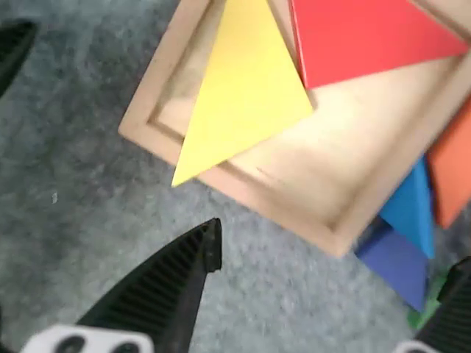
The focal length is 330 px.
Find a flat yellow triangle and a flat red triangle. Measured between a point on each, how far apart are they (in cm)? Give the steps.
Flat yellow triangle: pixel (243, 88), depth ≈ 14.7 cm
Flat red triangle: pixel (360, 37), depth ≈ 14.1 cm
Offset across the image ≈ 5.3 cm
Depth offset = 14.7 − 14.1 = 0.6 cm
Total distance = √(offset across the image² + depth offset²) = √(5.3² + 0.6²) = 5.3 cm
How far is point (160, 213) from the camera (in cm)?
17.0
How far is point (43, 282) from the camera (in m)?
0.18
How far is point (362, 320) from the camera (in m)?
0.19
